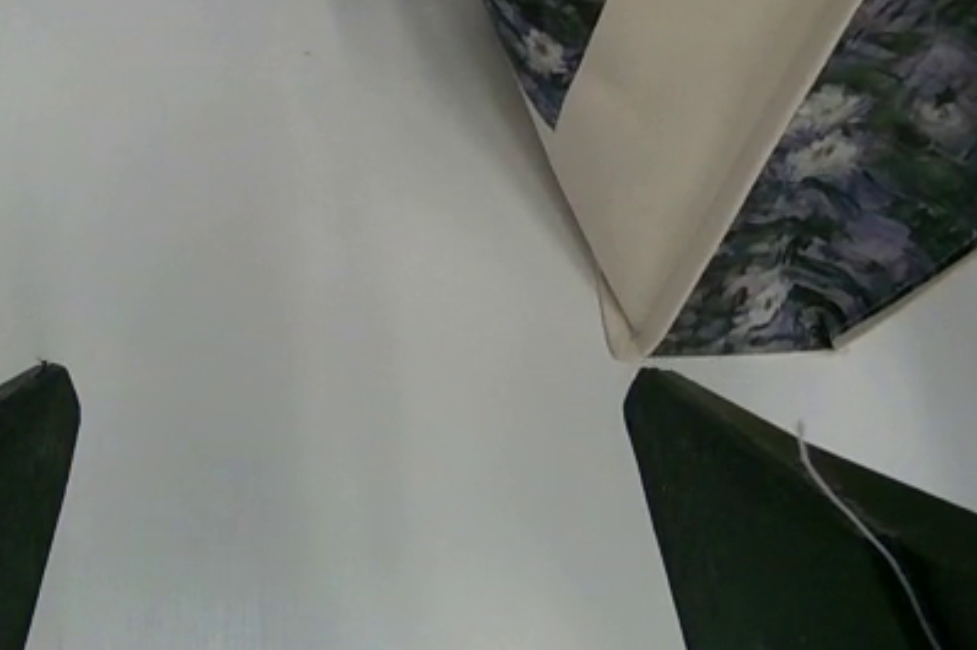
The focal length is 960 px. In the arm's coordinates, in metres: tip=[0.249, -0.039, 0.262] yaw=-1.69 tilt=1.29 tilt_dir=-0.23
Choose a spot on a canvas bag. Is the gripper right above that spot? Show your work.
Canvas bag: pixel (860, 42)
Where the gripper would land: (120, 562)
Gap right in the image: about 0.247 m
Gap up in the image: about 0.198 m
Image right, in the arm's axes = (cos(yaw), sin(yaw)) = (cos(-1.69), sin(-1.69)) = (-0.119, -0.993)
Image up, in the arm's axes = (-sin(yaw), cos(yaw)) = (0.993, -0.119)
Move = gap right * image right + gap up * image up = 0.247 * (-0.119, -0.993) + 0.198 * (0.993, -0.119) = (0.167, -0.269) m
New position = tip + move = (0.249, -0.039) + (0.167, -0.269) = (0.416, -0.308) m
Length of the move = sqrt(0.167^2 + (-0.269)^2) = 0.317 m
Lined up (within 0.02 m)? 0.317 >= 0.02, so no
